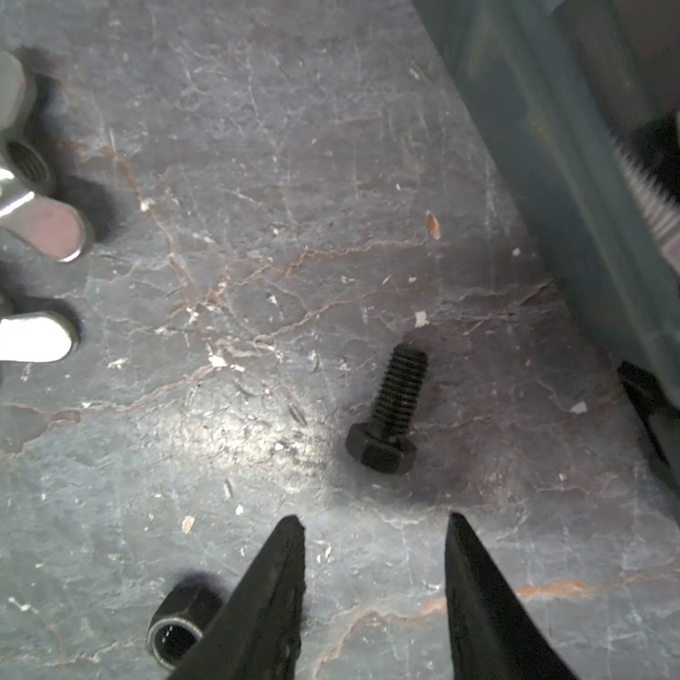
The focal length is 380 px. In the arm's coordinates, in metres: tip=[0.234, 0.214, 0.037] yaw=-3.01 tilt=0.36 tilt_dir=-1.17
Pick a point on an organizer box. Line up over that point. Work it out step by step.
Organizer box: at (600, 236)
Where the gripper would land: (379, 485)
Gap right in the image ≈ 0.039 m
Gap up in the image ≈ 0.068 m
Image right, in the arm's axes = (cos(yaw), sin(yaw)) = (cos(-3.01), sin(-3.01)) = (-0.991, -0.131)
Image up, in the arm's axes = (-sin(yaw), cos(yaw)) = (0.131, -0.991)
Move = gap right × image right + gap up × image up = 0.039 × (-0.991, -0.131) + 0.068 × (0.131, -0.991) = (-0.030, -0.072) m
Target = tip + move = (0.234, 0.214) + (-0.030, -0.072) = (0.204, 0.142) m
Length of the move = √((-0.030)² + (-0.072)²) = 0.078 m
Lined up already (within 0.02 m)? 0.078 ≥ 0.02, so no
